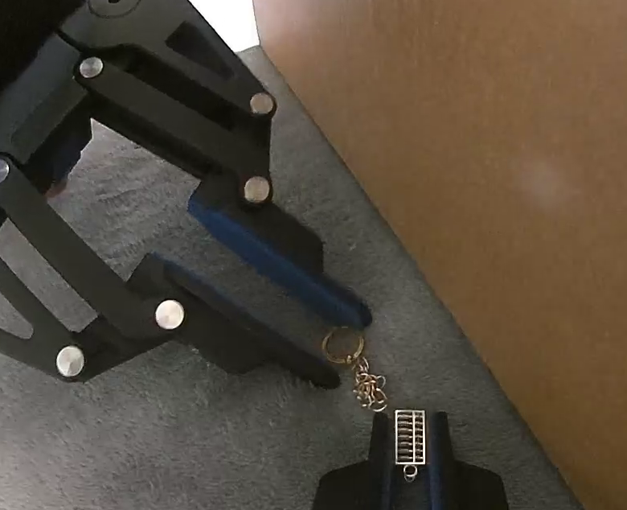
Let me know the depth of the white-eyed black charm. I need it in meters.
Not in view
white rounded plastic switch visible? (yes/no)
No
